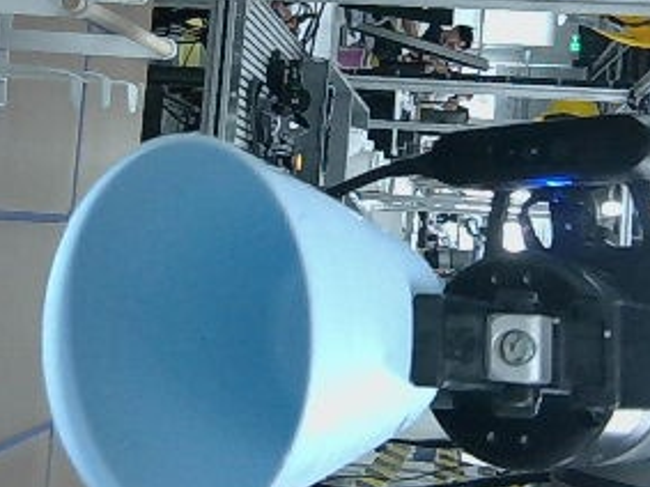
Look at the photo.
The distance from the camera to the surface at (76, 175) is 125.0 cm.
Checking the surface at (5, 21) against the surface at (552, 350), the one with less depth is the surface at (552, 350).
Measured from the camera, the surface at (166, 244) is 31.8 cm away.
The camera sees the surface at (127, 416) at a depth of 31.0 cm.
